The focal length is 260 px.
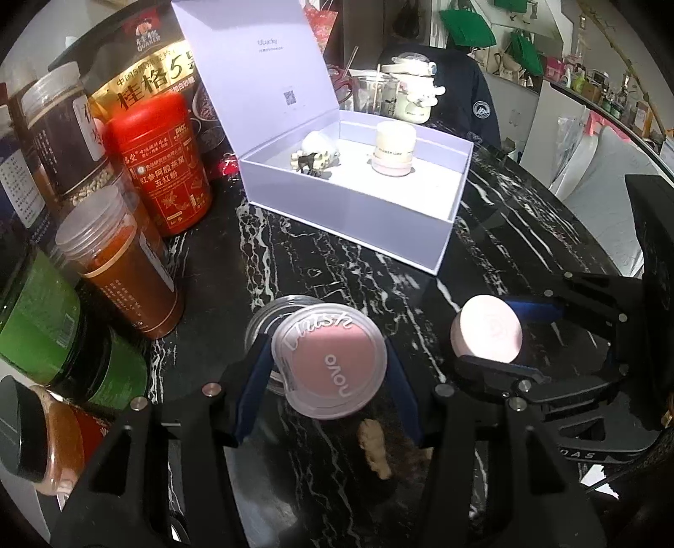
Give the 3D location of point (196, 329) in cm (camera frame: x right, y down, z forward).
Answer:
(-10.9, 4.9, 19.1)

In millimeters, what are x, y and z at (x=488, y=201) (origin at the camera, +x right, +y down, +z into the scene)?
(220, -94, 298)

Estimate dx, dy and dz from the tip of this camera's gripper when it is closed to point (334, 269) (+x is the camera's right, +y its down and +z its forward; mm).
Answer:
(5, -35, 97)

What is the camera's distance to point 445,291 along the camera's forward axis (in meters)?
0.209

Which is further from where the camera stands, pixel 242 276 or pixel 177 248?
pixel 177 248

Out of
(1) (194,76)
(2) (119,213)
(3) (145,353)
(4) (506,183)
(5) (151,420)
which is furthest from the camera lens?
(4) (506,183)

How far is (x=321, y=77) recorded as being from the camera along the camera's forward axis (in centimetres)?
31.8

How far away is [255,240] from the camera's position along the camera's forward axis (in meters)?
0.254

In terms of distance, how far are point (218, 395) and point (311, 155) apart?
26.2 cm

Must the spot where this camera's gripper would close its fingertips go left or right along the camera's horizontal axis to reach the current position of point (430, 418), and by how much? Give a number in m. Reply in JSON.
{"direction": "right", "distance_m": 0.031}

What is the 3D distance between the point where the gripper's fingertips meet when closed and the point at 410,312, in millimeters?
94

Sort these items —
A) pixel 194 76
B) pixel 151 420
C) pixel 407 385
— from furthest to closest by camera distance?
pixel 194 76
pixel 407 385
pixel 151 420

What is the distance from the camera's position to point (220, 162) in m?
0.334

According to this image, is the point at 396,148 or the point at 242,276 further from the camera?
the point at 396,148

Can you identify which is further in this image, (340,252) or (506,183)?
(506,183)

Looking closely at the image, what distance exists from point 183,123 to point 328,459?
12.32 inches

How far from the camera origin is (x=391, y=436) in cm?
13.8

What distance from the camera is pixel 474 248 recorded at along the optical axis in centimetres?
24.1

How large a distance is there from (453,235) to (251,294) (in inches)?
8.40

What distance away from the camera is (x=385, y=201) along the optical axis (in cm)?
19.7

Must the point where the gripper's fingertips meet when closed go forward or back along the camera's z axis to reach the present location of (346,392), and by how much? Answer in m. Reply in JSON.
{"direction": "back", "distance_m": 0.029}

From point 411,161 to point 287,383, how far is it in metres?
0.311

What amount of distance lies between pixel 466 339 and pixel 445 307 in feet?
0.233

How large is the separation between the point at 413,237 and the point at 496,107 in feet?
8.277

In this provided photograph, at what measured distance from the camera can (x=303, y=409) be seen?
0.319ft

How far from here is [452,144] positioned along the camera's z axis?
12.41 inches

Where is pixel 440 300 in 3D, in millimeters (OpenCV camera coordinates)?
(95, 26, 203)
